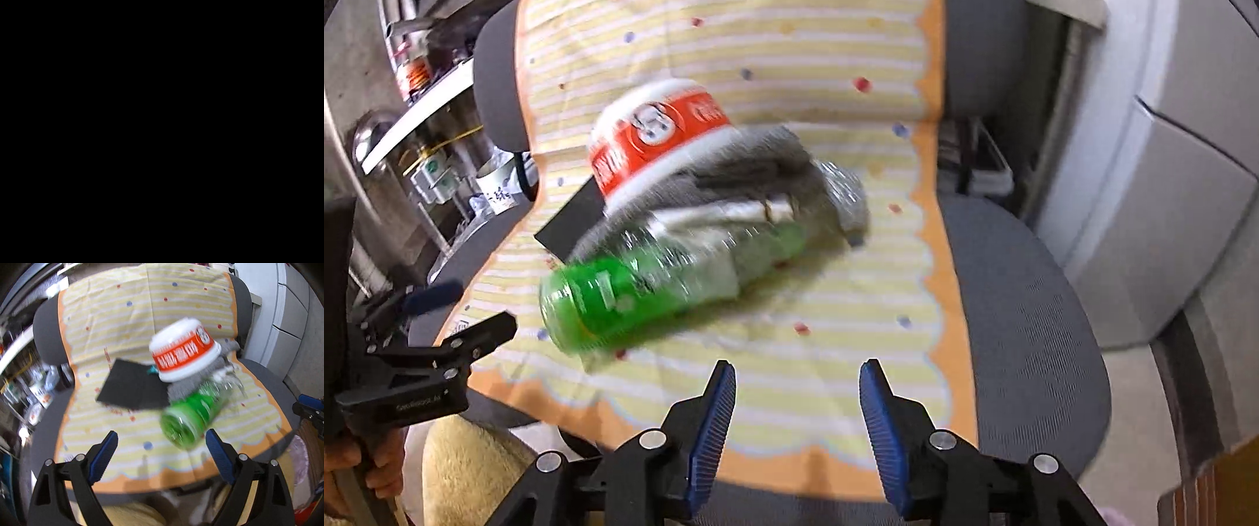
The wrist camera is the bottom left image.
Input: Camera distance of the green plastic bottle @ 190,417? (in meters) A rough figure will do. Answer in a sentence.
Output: In camera coordinates, the green plastic bottle @ 190,417 has a depth of 0.16 m.
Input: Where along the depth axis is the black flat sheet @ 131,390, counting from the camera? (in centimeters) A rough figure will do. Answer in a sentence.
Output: From where the picture was taken, the black flat sheet @ 131,390 is about 29 cm away.
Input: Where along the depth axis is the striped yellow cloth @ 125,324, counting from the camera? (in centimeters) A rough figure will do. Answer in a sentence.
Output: The camera sees the striped yellow cloth @ 125,324 at a depth of 29 cm.
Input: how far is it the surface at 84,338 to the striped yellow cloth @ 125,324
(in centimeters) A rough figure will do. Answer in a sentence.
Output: Taking depth into account, the surface at 84,338 and the striped yellow cloth @ 125,324 are 13 cm apart.
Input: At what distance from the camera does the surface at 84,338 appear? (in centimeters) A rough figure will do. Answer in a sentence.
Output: The distance from the camera to the surface at 84,338 is 29 cm.
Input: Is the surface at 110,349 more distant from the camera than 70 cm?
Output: No.
